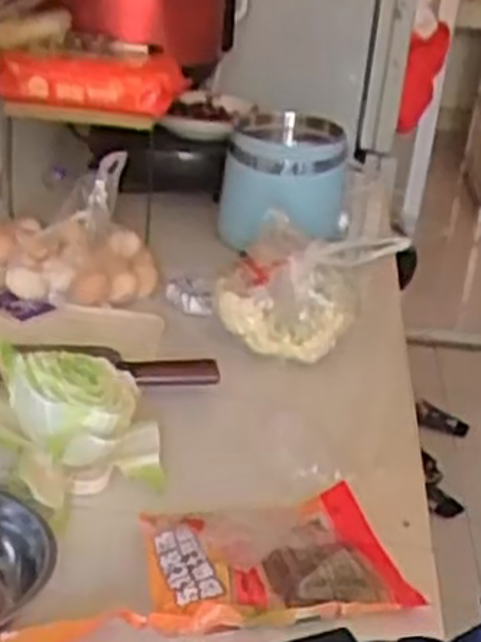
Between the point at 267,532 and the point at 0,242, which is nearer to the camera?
the point at 267,532

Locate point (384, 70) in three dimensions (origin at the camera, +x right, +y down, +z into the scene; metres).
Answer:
(0.253, -0.434, 1.790)

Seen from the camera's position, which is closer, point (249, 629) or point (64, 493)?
point (249, 629)

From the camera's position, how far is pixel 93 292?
47.49 inches

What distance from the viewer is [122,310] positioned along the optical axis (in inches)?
47.16

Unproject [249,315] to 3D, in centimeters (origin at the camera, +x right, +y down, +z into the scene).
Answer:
(1.0, -0.5, 110.9)

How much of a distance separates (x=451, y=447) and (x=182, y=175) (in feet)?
3.30

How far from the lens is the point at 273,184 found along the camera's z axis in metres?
1.41

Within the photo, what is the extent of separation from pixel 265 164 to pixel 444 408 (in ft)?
3.63

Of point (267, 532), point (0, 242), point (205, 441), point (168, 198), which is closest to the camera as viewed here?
point (267, 532)

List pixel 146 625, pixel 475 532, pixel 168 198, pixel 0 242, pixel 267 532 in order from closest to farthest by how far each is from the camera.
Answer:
1. pixel 146 625
2. pixel 267 532
3. pixel 0 242
4. pixel 168 198
5. pixel 475 532

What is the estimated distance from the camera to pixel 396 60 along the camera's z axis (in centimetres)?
181.4

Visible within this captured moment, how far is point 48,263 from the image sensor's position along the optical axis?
121.3 cm

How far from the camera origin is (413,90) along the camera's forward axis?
2.15 meters

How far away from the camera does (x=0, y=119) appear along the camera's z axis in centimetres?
132.9

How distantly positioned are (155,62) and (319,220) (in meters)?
0.37

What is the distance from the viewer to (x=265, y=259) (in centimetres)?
110.4

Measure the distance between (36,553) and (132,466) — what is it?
5.65 inches

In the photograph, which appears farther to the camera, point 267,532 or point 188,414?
point 188,414

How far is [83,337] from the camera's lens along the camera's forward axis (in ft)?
3.91

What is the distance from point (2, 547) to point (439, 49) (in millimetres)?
1806

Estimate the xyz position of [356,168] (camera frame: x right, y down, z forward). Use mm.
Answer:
(211, -276, 1852)

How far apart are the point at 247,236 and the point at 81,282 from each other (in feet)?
1.19
